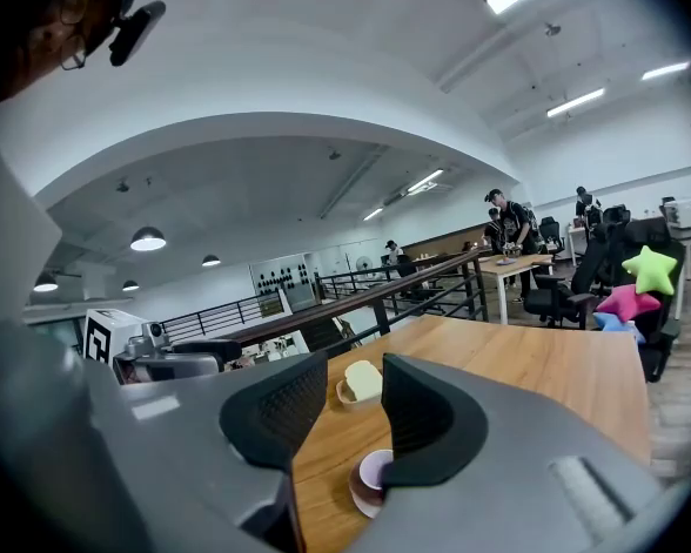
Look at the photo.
- depth reading for the surface at [380, 209]: 19.7ft.
- the surface at [438, 202] rearward offset from the surface at [199, 214]: 4.6ft.
- more distant of the surface at [447, 149] / the surface at [359, 305]: The surface at [447, 149].
- estimated depth of the surface at [507, 190]: 11.3ft.
